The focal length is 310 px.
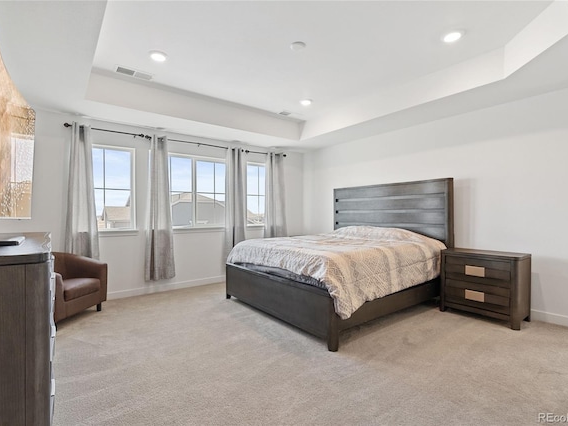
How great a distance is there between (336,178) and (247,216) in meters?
1.82

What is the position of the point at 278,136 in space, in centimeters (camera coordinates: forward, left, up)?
(509, 9, 126)

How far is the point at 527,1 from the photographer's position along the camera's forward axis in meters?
2.30

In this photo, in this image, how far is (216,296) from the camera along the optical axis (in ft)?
14.2

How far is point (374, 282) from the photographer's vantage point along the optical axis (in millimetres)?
3015

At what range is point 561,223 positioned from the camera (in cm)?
324

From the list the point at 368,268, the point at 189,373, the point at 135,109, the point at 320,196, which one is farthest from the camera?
the point at 320,196

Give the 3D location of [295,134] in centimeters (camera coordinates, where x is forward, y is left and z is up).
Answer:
(534, -20, 136)

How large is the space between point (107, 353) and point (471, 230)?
13.8 ft

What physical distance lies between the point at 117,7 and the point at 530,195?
14.4 feet

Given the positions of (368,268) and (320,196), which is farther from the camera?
(320,196)

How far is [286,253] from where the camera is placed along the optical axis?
3.21m

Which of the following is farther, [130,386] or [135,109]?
[135,109]

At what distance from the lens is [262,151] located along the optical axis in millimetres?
5795

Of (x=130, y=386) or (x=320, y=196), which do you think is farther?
(x=320, y=196)

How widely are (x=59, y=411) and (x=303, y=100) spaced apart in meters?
4.04

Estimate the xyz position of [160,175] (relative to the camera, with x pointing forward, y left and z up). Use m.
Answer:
(4.55, 1.82, 0.55)

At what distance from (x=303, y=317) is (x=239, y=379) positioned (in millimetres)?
914

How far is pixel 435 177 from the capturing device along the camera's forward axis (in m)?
4.32

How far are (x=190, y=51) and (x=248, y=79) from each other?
0.81m

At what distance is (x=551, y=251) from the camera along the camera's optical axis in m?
3.30

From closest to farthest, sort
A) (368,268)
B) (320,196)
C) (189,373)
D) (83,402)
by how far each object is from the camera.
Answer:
(83,402) → (189,373) → (368,268) → (320,196)

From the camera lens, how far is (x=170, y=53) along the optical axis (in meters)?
3.03
